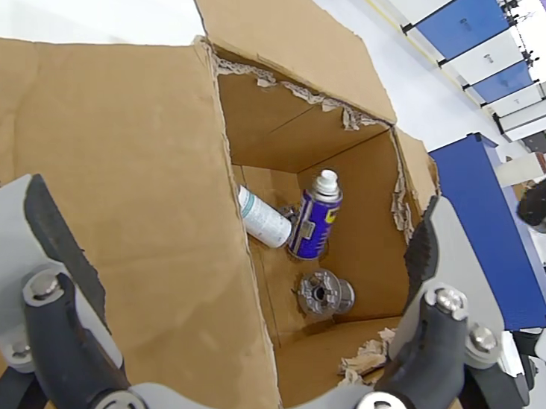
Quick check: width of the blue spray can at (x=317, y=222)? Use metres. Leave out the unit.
0.042

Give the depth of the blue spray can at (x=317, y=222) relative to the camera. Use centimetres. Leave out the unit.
41.5

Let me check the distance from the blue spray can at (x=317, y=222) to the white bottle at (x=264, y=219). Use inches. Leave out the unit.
2.6

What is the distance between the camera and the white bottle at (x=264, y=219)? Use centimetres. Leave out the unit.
39.2

